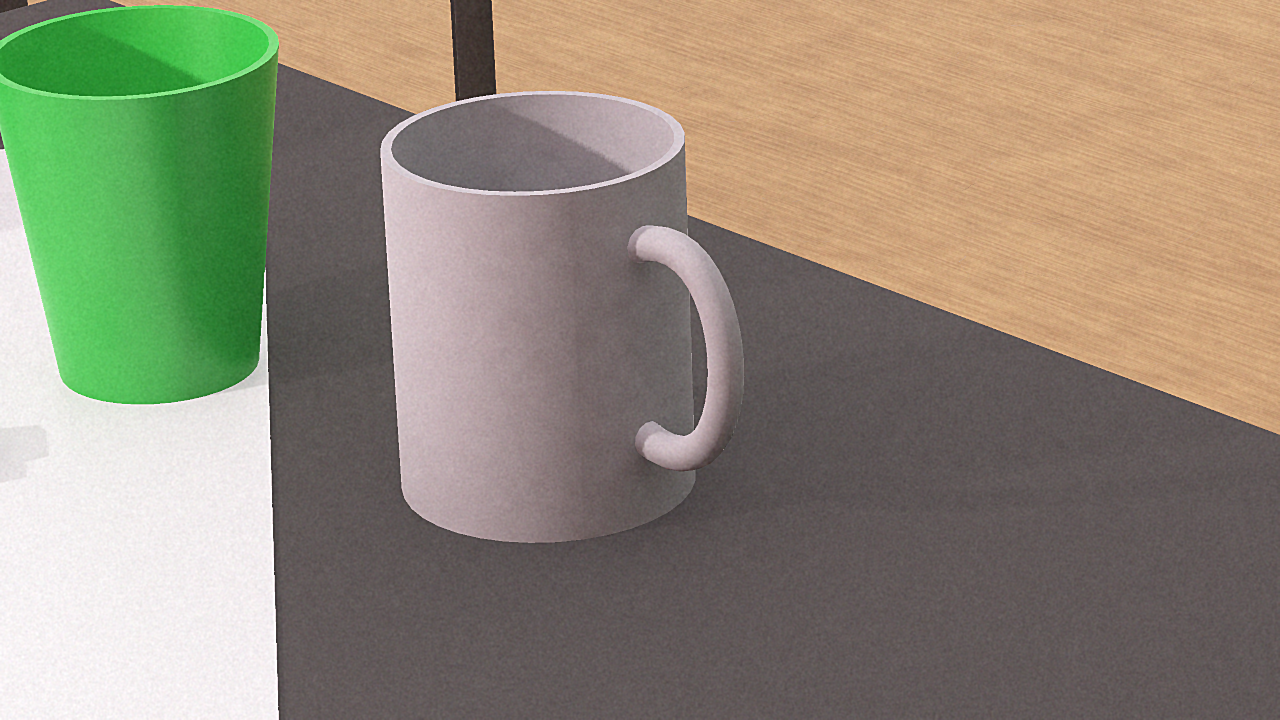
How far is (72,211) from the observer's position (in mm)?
1212

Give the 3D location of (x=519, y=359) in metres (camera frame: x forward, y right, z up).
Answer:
(1.122, -0.033, 0.000)

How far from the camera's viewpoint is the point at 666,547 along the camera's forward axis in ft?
3.735

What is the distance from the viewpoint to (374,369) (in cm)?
126.3

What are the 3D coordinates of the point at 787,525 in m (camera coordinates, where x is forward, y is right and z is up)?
(1.149, 0.042, -0.047)

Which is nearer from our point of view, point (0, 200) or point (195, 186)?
point (195, 186)

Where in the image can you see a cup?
(145, 192)

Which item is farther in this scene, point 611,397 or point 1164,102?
point 1164,102

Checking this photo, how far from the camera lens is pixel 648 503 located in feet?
3.779

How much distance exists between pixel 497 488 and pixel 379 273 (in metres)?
0.212

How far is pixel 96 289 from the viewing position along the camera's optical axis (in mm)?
1224

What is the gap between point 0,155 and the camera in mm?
1452

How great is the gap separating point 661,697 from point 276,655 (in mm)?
106

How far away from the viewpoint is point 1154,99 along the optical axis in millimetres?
3968

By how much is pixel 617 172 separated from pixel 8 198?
0.313 meters

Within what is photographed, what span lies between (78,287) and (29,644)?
16.4 centimetres

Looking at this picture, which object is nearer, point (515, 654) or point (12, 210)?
point (515, 654)

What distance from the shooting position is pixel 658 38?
4.191 meters
